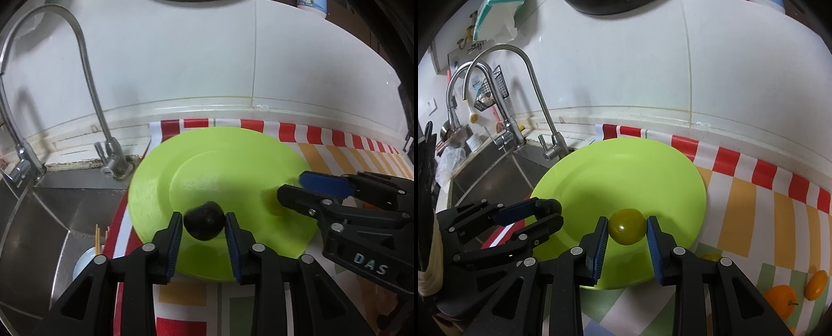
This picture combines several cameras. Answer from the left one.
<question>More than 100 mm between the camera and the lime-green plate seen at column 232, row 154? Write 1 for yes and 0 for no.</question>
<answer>1</answer>
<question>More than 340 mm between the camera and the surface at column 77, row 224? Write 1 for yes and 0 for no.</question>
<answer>0</answer>
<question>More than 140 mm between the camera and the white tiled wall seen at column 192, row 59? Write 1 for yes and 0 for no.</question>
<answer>1</answer>
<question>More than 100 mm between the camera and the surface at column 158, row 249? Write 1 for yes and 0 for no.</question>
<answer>0</answer>
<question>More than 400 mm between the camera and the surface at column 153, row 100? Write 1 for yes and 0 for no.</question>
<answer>0</answer>
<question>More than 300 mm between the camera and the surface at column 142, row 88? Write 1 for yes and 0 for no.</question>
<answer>0</answer>
